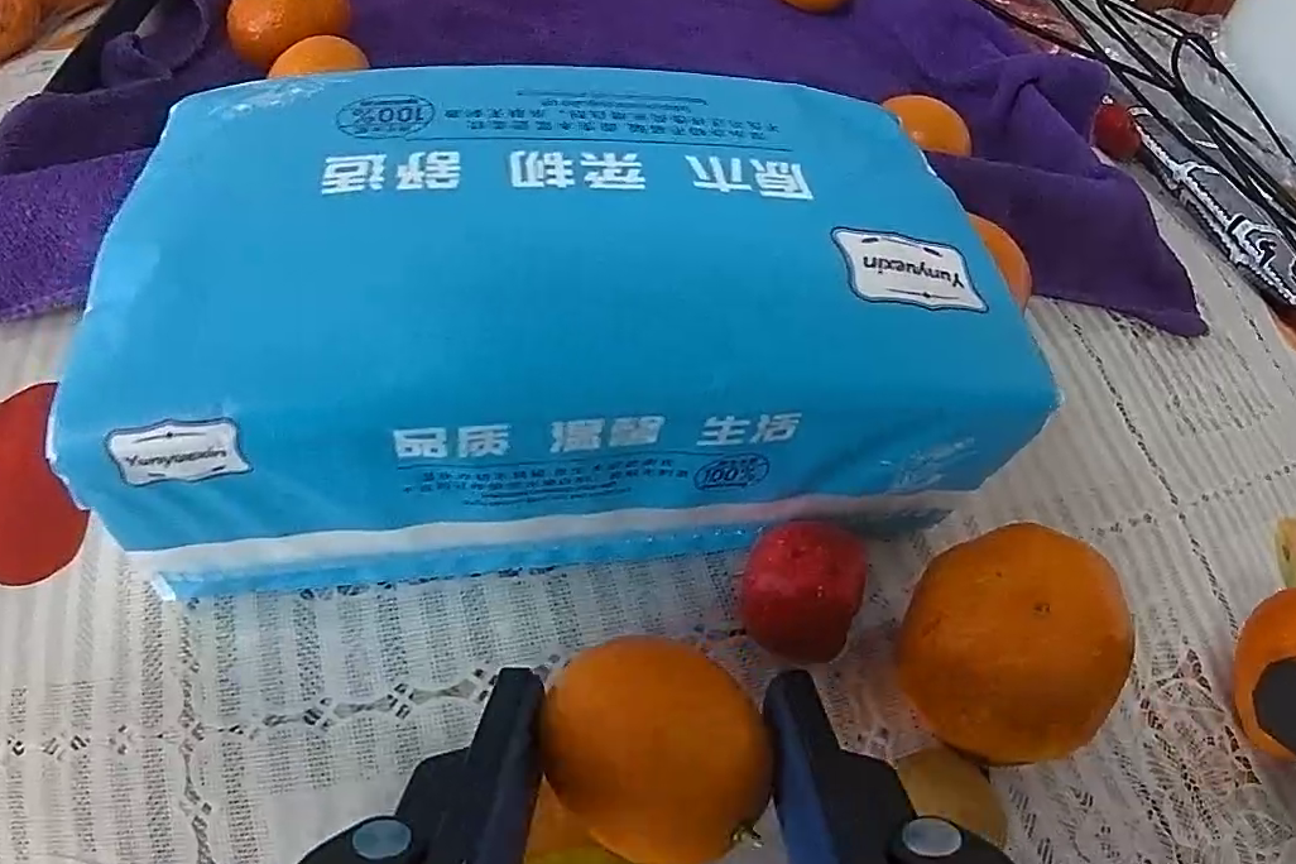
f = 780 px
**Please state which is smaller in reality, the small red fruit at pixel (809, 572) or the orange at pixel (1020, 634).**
small red fruit

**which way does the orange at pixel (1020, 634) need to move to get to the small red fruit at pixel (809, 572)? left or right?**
left

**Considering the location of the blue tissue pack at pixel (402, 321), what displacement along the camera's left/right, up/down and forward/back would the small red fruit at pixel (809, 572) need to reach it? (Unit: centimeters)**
5.8 to the left, then 3.5 up, then 3.5 back

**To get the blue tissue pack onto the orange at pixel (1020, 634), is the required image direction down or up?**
down

